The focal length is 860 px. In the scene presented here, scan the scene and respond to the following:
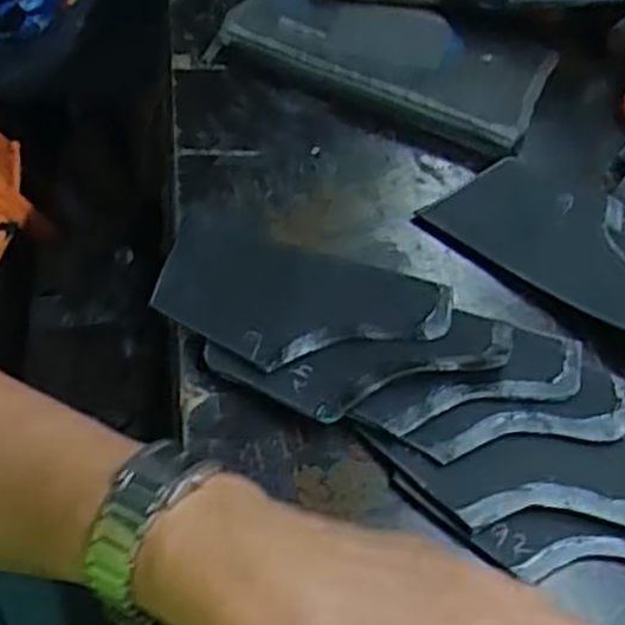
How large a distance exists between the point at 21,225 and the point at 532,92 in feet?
1.40

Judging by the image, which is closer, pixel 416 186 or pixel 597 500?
pixel 597 500

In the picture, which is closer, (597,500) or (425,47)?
(597,500)

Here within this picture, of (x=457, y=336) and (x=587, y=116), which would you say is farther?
(x=587, y=116)

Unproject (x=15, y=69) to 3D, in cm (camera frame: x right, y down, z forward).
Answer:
(-28.9, -23.7, 83.2)

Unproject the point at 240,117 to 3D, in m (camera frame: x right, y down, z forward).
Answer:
(-0.044, -0.120, 0.529)

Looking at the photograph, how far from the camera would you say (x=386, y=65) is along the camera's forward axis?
553 mm

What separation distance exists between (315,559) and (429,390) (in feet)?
0.50

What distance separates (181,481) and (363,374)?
0.483 feet

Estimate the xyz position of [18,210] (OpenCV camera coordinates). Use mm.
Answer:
(-246, -86, 711)

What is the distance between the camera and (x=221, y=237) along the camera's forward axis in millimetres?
455

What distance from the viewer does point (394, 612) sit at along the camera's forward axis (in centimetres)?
25.0

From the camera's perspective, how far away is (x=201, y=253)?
0.45 meters

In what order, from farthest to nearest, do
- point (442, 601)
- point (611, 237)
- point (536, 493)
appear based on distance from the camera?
point (611, 237) > point (536, 493) > point (442, 601)

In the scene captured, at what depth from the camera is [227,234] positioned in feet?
1.50

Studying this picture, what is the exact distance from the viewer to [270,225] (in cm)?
46.7

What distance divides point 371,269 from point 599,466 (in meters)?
0.15

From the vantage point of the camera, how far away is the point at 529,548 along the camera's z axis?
36.8cm

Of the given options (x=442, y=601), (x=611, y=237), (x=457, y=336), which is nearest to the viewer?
(x=442, y=601)

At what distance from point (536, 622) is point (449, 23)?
0.42 metres

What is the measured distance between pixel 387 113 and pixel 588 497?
27.0 centimetres

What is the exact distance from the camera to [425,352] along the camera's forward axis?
41.0 centimetres

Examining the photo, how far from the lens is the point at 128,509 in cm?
26.6
